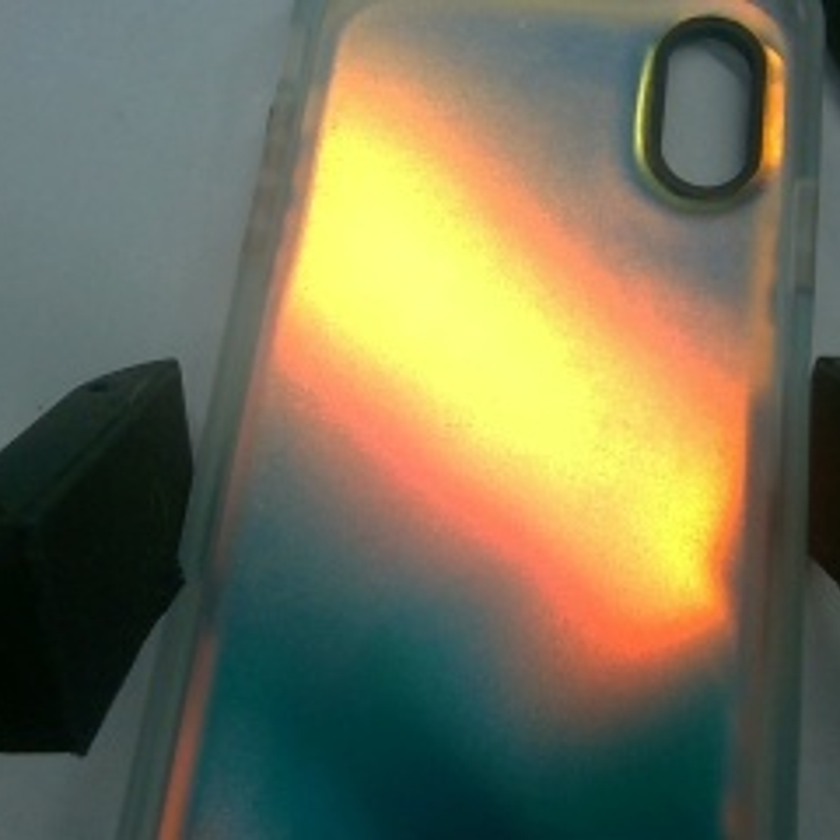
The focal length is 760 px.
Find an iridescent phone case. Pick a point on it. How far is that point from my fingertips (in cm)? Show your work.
Where the fingertips would meet: at (500, 464), depth ≈ 11.2 cm
Iridescent phone case: at (481, 652), depth ≈ 8.3 cm
Forward = object depth − fingertip depth = 8.3 − 11.2 = -2.9 cm
Right of the fingertips ≈ -0.4 cm
Down from the fingertips ≈ 1.9 cm
Total distance = √(forward² + right² + down²) = √((-2.9)² + (-0.4)² + 1.9²) = 3.5 cm
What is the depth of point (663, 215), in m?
0.094
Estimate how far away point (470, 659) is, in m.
0.083
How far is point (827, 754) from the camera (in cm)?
8.8
